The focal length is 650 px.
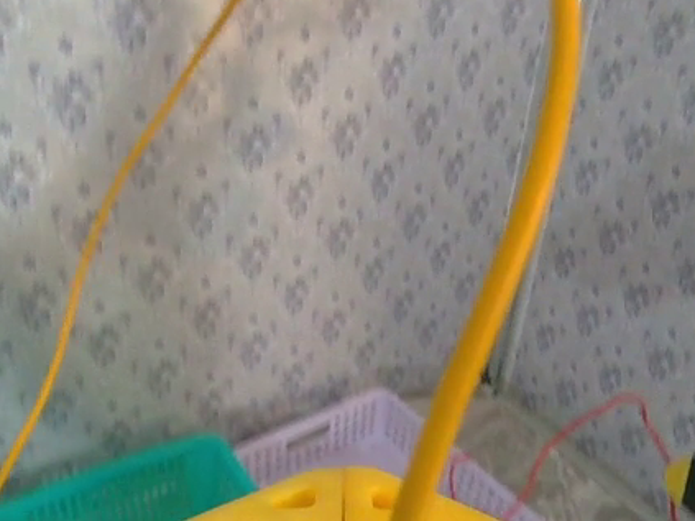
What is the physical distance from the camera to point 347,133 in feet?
2.403

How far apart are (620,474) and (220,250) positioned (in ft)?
2.132

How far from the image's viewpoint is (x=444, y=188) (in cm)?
85.6

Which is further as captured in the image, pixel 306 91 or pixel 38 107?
pixel 306 91

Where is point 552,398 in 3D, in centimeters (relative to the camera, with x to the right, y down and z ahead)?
(31.7, 21.3, 100.0)

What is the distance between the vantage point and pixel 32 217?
1.893ft

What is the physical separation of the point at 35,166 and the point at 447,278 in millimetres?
576

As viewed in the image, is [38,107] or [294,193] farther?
[294,193]

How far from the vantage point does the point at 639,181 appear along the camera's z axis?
31.65 inches

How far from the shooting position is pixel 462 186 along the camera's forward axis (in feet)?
2.862

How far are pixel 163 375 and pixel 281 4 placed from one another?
1.383 ft

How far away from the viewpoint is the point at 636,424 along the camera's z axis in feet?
2.890

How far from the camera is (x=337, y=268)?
812 mm

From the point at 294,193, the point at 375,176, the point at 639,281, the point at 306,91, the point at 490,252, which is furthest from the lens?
the point at 490,252

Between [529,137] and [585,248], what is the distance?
17.3 cm

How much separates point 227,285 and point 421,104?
12.34 inches

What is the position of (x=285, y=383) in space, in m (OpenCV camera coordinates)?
(-0.082, 0.162, 0.847)

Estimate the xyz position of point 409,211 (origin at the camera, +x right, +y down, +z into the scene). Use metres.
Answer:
(0.081, -0.064, 0.838)

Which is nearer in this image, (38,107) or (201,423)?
(38,107)

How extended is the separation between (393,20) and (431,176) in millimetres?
209

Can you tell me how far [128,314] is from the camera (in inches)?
26.56

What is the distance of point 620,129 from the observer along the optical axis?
0.811 meters

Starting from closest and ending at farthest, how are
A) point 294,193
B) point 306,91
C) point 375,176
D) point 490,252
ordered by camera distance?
point 306,91 → point 294,193 → point 375,176 → point 490,252
